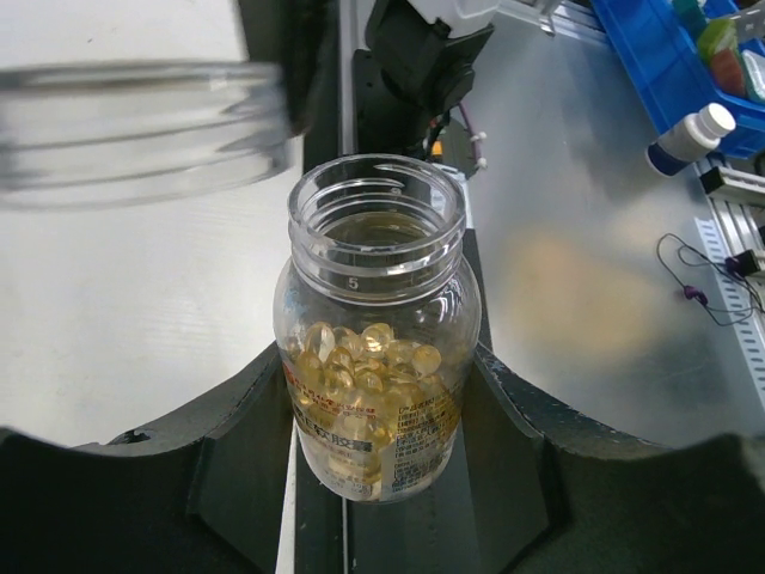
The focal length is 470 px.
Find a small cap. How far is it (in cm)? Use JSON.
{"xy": [715, 120], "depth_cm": 52.9}
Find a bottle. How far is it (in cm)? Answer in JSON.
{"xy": [695, 136], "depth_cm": 54.5}
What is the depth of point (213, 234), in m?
0.357
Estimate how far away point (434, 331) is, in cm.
10.7
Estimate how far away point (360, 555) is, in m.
0.305
